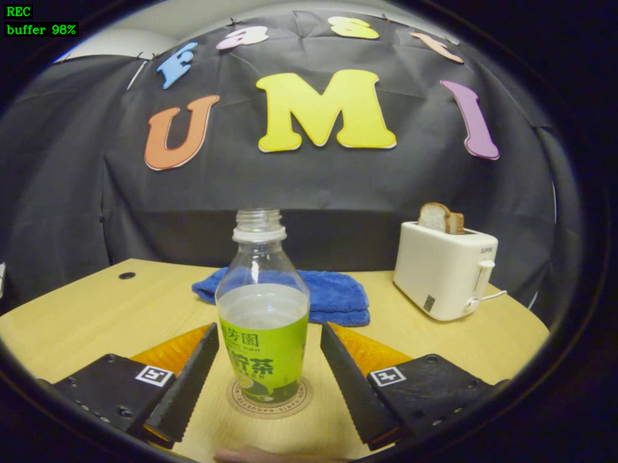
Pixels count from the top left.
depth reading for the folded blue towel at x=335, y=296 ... 0.340 m.
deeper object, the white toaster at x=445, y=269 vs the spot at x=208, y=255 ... The spot at x=208, y=255.
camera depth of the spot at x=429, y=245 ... 0.332 m.
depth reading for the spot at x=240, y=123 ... 0.514 m.
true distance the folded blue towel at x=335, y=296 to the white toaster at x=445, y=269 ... 0.199 m.
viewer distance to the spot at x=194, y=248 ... 0.583 m.
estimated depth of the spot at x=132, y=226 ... 0.618 m.
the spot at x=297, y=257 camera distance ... 0.546 m.
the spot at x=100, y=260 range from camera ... 0.579 m.
